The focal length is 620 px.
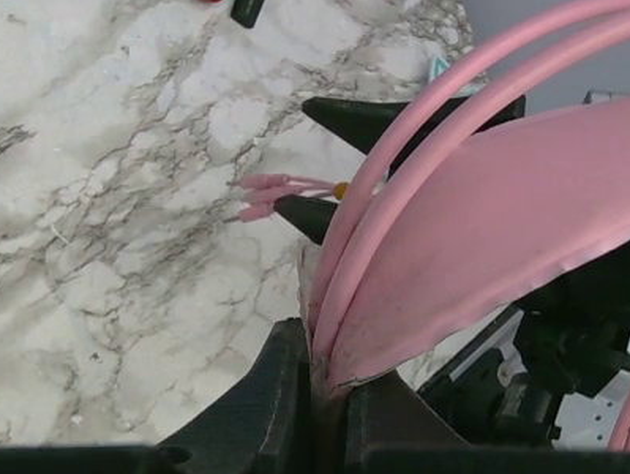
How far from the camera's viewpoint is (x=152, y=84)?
20.72 inches

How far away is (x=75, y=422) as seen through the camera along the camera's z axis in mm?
462

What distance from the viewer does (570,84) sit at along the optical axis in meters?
0.77

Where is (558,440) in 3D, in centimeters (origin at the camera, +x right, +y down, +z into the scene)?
(22.6, 18.9, 55.2)

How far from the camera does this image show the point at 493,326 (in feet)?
2.52

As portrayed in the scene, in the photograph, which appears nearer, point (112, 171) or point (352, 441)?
point (352, 441)

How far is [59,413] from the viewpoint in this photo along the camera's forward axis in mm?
456

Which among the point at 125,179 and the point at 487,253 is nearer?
the point at 487,253

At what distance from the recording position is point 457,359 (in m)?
0.72

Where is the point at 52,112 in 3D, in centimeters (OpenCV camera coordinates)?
(-19.4, -9.2, 47.8)

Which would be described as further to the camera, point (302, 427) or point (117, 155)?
point (117, 155)

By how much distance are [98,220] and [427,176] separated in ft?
1.36

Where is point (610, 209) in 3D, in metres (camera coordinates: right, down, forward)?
(0.049, -0.005, 0.099)

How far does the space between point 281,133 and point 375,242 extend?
0.50 metres

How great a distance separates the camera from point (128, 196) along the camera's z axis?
1.653ft

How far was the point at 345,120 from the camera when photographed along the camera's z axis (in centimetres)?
36.0

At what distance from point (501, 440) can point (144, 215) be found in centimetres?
39.6

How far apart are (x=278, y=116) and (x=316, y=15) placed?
4.92 inches

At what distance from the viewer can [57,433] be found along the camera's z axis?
0.45 m

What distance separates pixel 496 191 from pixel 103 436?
438 millimetres

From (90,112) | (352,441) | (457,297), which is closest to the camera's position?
(352,441)

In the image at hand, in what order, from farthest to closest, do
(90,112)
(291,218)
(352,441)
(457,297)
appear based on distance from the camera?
(90,112), (291,218), (457,297), (352,441)

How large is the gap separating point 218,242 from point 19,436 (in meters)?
0.21
